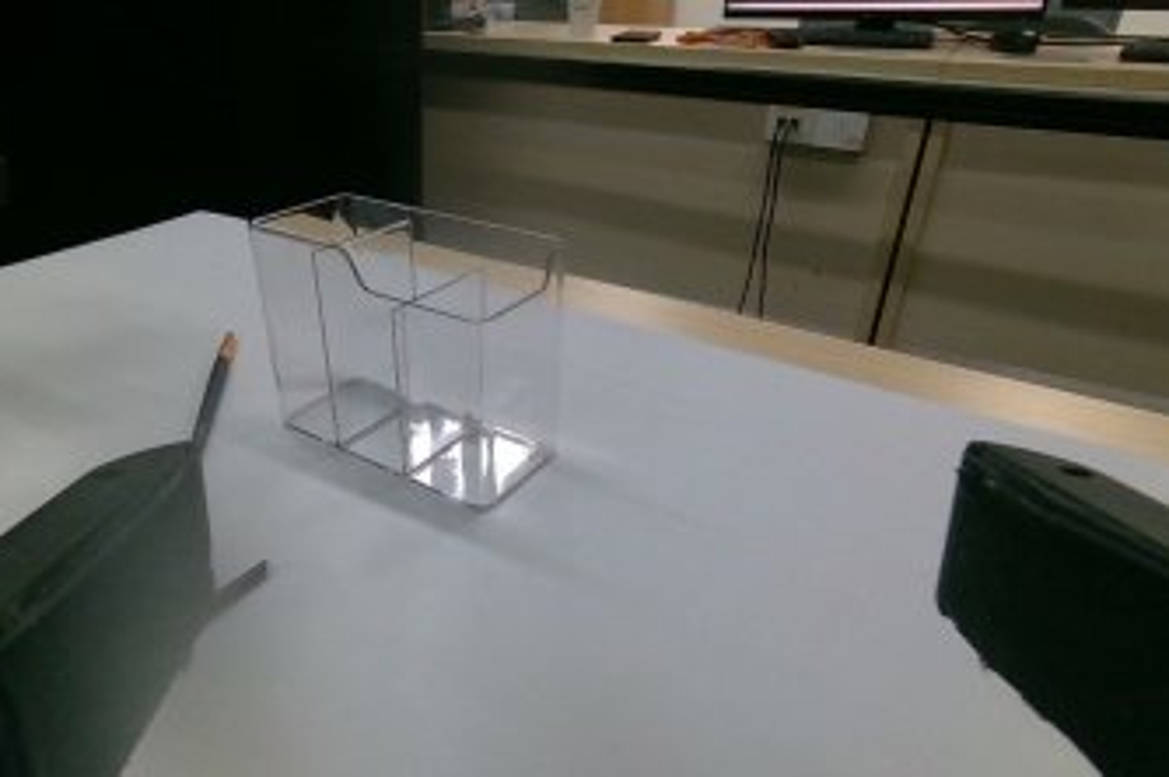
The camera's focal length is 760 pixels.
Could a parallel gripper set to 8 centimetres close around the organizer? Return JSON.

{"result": false}

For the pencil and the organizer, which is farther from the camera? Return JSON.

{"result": "pencil"}

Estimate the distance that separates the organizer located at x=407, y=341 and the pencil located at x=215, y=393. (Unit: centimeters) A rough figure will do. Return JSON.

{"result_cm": 15}

